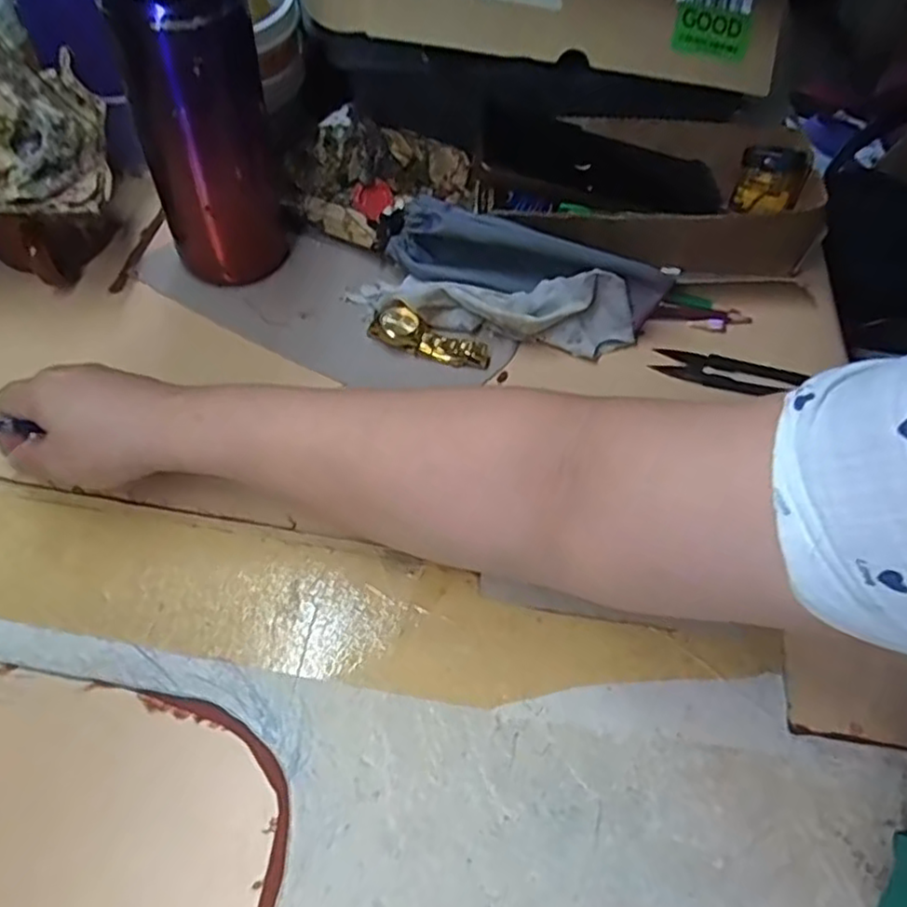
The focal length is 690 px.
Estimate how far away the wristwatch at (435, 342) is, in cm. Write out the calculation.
Opposite edges: (375, 311), (487, 368)
Physical span ≈ 8.0 cm
Span in the image = sqrt((487 - 375)^2 + (368 - 311)^2) = 126 px
Distance from the camera = focal length * physical span / span in the image = 690 * 8.0 / 126 = 43.8 cm
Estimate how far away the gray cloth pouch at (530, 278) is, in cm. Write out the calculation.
Opposite edges: (384, 248), (642, 324)
Physical span ≈ 17.1 cm
Span in the image = sqrt((642 - 384)^2 + (324 - 248)^2) = 269 px
Distance from the camera = focal length * physical span / span in the image = 690 * 17.1 / 269 = 43.9 cm
